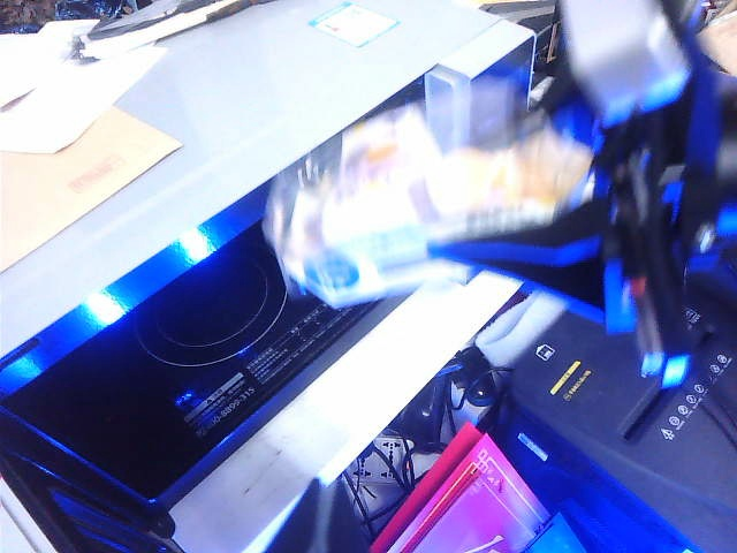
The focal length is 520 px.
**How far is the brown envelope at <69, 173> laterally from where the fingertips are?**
left: 192 mm

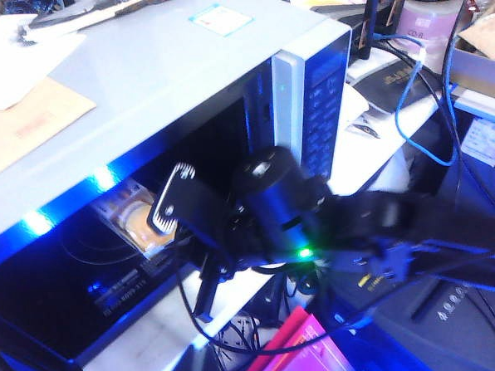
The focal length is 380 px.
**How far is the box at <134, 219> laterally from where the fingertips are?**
left: 121 mm

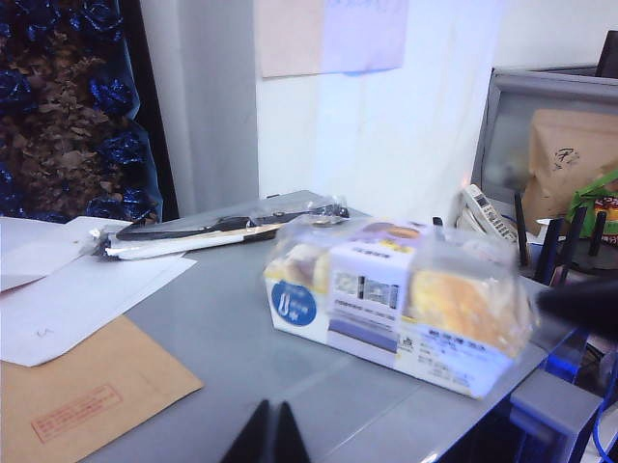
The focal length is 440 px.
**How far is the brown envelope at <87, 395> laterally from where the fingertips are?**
left: 101 mm

